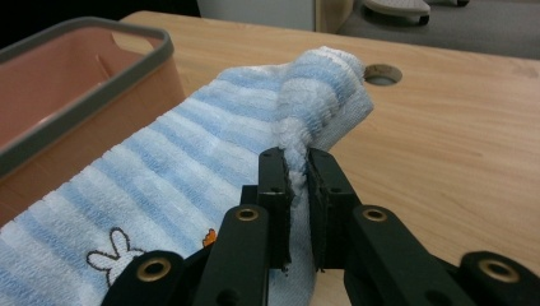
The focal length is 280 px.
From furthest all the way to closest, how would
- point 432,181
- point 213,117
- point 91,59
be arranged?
1. point 91,59
2. point 432,181
3. point 213,117

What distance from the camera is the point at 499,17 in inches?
60.10

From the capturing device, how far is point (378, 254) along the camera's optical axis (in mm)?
55

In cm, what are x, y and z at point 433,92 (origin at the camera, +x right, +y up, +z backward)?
(18.4, 6.7, -30.8)

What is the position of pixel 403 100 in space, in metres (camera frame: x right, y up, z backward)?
(0.148, 0.058, -0.305)

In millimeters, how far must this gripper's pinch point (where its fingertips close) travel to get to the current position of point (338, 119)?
42

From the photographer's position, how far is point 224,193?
0.385 feet

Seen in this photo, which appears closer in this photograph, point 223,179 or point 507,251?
point 223,179

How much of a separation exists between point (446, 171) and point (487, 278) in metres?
0.216

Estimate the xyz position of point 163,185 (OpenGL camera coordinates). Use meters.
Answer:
(-0.048, -0.015, -0.126)

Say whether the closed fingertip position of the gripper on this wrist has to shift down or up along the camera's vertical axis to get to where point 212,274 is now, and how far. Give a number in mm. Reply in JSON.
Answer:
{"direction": "down", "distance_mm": 16}

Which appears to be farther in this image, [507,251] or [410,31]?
[410,31]

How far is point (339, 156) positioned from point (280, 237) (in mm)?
195

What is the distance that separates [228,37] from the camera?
0.464 metres

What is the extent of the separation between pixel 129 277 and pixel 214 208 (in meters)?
0.059

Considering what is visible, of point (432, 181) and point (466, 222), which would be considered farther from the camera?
point (432, 181)

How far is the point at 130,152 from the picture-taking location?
5.43 inches

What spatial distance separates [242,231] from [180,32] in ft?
1.721

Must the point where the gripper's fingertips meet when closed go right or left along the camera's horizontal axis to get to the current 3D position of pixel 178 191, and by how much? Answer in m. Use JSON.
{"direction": "left", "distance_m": 0.049}

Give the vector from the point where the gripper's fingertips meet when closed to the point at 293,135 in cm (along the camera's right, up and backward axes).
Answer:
(0.1, 1.4, -0.3)

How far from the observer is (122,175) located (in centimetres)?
12.5

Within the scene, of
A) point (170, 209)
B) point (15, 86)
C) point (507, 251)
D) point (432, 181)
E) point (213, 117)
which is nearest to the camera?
point (170, 209)

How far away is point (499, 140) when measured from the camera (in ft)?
0.825

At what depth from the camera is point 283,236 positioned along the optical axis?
0.260 feet

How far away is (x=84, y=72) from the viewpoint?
0.383 m

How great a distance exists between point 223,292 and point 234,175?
78 mm
